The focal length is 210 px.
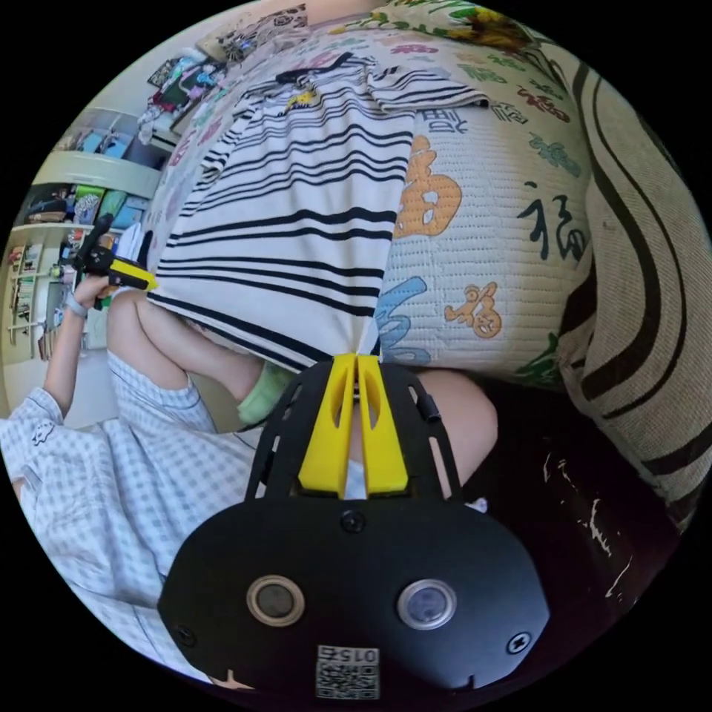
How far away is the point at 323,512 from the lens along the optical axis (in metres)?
0.046

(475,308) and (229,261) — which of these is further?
(229,261)

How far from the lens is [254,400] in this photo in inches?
14.31

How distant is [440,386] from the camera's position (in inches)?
8.14

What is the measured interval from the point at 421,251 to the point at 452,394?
5.70 inches

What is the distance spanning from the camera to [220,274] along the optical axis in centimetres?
26.0

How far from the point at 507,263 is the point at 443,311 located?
3.19 inches

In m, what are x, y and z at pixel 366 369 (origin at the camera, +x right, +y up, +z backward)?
(0.004, -0.004, -0.106)

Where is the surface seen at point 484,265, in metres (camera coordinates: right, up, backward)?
(0.119, 0.090, -0.162)

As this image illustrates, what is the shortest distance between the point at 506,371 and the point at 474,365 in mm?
41

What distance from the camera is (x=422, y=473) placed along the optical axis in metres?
0.060

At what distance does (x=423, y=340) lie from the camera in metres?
0.203

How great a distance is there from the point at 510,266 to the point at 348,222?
0.168 m

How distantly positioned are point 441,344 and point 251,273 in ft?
0.821

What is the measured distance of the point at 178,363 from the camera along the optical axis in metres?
0.342

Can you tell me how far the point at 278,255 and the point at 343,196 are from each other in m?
0.104

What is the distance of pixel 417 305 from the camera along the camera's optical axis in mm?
190

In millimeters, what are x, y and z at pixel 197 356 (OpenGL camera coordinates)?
(-322, 11, -348)

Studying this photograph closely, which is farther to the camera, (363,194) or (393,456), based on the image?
(363,194)

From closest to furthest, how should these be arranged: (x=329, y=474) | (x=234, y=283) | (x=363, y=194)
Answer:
(x=329, y=474) → (x=363, y=194) → (x=234, y=283)

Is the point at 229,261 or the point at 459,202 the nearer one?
the point at 459,202

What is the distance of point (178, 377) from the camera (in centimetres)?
32.9

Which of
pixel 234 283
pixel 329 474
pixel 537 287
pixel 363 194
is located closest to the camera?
pixel 329 474
